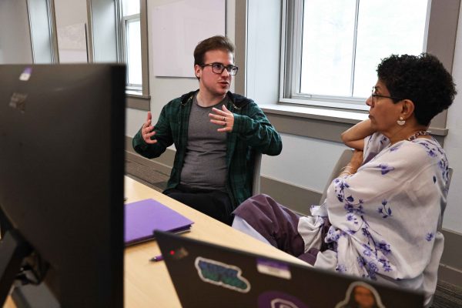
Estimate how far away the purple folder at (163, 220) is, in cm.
111.1
